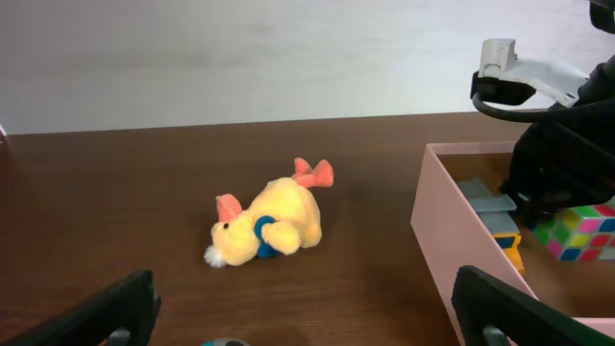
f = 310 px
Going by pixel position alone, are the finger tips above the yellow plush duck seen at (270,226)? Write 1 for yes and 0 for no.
0.
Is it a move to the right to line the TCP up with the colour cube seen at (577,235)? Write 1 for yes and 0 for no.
1
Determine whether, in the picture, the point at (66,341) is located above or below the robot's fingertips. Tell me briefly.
The point at (66,341) appears below the robot's fingertips in the picture.
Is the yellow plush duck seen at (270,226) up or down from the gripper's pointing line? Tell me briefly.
Move the gripper down.
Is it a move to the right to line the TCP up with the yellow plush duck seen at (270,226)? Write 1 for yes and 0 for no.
0
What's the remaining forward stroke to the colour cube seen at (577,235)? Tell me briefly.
Approximately 16 cm.
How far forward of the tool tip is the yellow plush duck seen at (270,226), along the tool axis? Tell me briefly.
It's 17 cm.
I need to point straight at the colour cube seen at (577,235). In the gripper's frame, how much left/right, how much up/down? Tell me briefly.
It's 25 cm right and 11 cm down.
